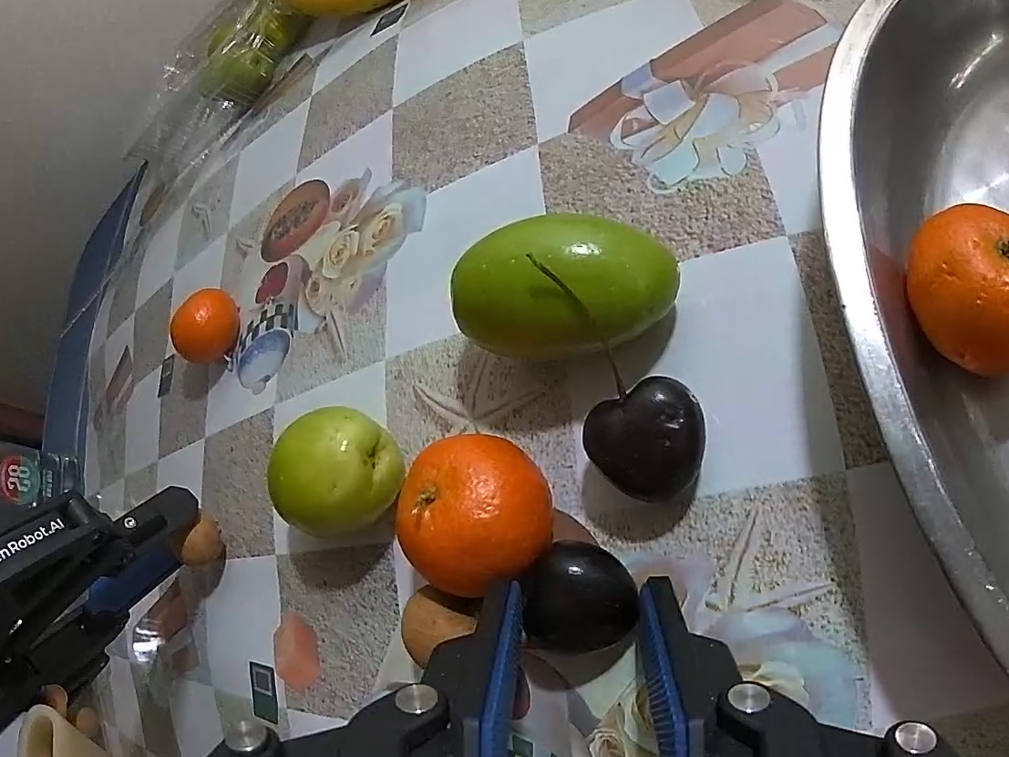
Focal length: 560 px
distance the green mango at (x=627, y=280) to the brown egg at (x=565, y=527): 64 mm
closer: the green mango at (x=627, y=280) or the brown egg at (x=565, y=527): the green mango
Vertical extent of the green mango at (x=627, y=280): 33 mm
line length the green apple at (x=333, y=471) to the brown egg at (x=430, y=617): 48 mm
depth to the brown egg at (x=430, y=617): 132 mm
